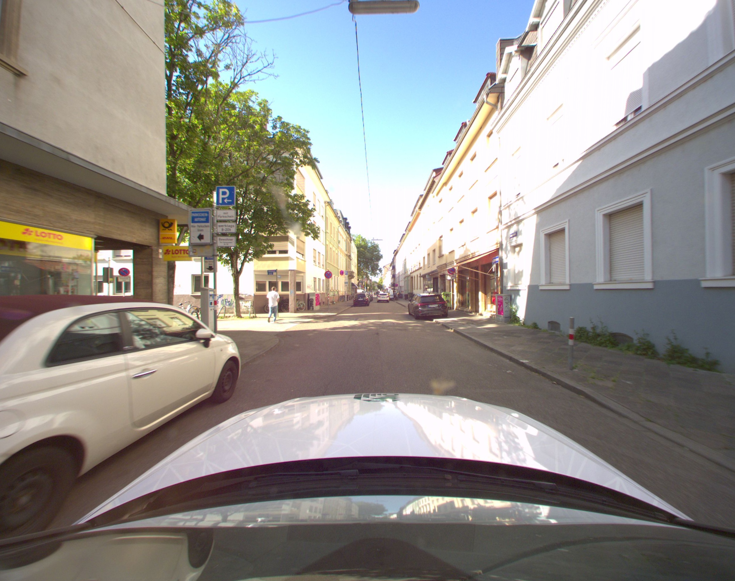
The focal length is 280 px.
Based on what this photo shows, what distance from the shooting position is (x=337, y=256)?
133ft

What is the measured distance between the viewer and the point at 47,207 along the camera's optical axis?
4934mm

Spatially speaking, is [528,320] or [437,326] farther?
[437,326]

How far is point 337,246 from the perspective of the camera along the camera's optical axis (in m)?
40.8

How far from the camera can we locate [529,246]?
34.5 feet

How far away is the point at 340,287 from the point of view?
4295 centimetres

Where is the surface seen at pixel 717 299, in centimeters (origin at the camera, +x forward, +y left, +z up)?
(469, -587, -18)

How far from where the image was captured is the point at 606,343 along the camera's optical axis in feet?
22.2

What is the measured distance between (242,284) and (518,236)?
17505 mm

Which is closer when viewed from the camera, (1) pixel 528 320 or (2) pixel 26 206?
(2) pixel 26 206

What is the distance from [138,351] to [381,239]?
2948 centimetres

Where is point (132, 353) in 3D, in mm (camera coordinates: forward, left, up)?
(2459, 2147, -573)

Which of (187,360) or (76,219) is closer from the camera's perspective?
(187,360)

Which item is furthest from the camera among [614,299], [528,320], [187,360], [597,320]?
[528,320]

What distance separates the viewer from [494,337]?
332 inches

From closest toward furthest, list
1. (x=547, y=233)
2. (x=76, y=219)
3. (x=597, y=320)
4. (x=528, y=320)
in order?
(x=76, y=219) → (x=597, y=320) → (x=547, y=233) → (x=528, y=320)

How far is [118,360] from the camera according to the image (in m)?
2.32

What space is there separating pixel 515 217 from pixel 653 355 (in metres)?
7.10

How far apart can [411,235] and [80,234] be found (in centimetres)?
4312

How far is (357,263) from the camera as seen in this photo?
79.5 meters

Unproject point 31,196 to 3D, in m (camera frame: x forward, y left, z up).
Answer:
(4.77, 5.91, 1.57)

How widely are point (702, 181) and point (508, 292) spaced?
7574 millimetres

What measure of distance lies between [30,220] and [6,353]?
15.9 ft
